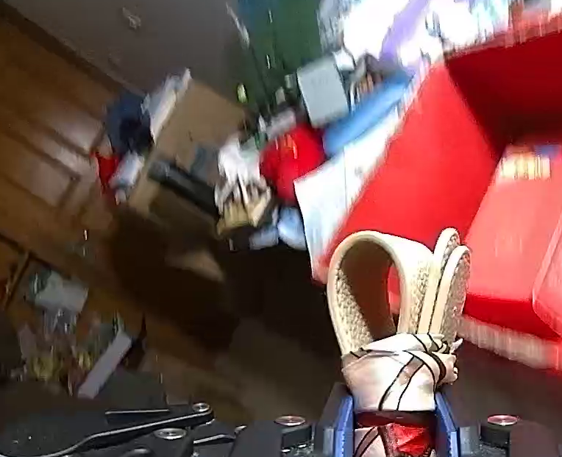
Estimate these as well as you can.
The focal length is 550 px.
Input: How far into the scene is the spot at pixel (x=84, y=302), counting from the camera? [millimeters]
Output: Somewhere near 2484 mm.
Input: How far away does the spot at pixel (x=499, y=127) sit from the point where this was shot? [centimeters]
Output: Somewhere near 39.0 cm.
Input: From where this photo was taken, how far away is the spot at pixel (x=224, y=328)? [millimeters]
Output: The depth is 2688 mm.
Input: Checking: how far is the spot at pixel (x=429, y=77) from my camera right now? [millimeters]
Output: About 364 mm.
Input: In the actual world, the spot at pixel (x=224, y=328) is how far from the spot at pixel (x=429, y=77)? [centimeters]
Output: Straight line: 243.1 cm.
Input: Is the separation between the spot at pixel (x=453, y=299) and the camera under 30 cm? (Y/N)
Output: Y
